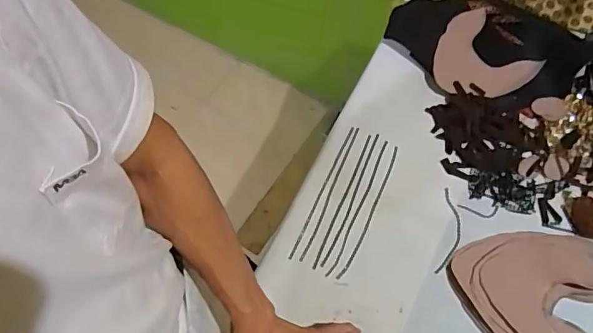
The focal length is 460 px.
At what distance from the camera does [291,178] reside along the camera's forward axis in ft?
5.263

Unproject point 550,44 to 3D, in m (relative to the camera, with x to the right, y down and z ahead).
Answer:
(0.431, -0.207, 0.781)

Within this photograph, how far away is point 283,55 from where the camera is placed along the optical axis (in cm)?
174.6

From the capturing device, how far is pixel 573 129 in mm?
721

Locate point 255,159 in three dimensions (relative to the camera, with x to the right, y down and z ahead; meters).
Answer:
(-0.150, -0.026, 1.693)

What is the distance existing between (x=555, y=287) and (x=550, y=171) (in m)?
0.179

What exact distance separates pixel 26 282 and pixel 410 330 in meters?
0.521

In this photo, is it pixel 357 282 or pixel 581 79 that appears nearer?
pixel 357 282

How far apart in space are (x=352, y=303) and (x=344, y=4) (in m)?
0.954

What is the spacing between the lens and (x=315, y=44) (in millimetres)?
1580

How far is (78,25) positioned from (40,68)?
5.0cm

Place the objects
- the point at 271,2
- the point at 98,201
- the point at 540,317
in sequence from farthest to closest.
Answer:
the point at 271,2, the point at 540,317, the point at 98,201

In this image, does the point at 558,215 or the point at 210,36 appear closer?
the point at 558,215

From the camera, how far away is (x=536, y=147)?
728 millimetres

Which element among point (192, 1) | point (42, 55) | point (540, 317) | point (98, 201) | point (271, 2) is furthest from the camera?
point (192, 1)

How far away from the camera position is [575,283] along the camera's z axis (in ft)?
2.062

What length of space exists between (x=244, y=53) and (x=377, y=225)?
1.308m

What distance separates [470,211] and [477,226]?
2.5 centimetres

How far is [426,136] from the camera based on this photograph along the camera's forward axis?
751 millimetres

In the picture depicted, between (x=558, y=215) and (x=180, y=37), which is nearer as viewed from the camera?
(x=558, y=215)

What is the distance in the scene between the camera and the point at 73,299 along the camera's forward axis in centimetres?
26.1

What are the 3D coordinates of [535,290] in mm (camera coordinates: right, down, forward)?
(325, 168, 625)

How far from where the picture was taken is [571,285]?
63.4cm
